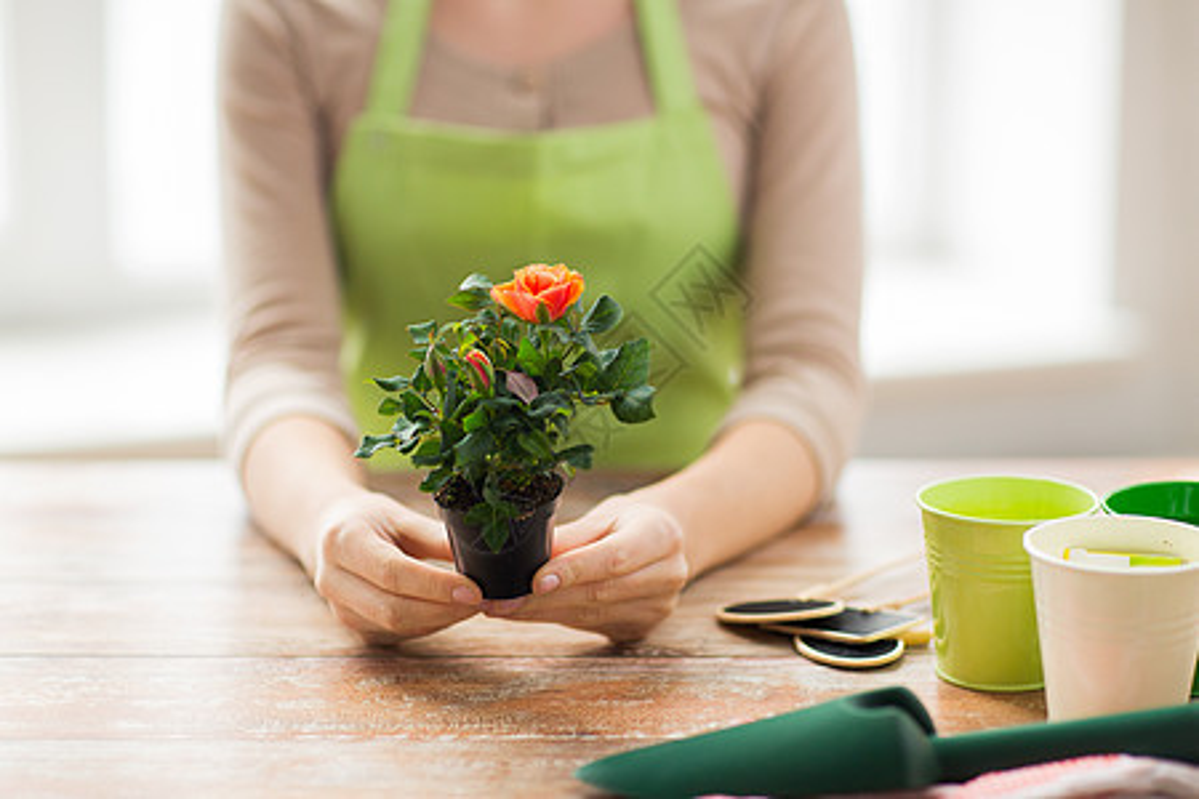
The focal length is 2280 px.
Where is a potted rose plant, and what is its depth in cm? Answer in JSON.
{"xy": [510, 414], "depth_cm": 118.6}
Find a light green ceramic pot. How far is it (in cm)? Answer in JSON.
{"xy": [989, 573], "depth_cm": 122.4}
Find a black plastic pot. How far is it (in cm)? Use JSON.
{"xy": [510, 557], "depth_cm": 126.2}
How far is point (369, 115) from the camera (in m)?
1.72
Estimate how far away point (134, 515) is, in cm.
161.1
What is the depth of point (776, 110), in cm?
173.6
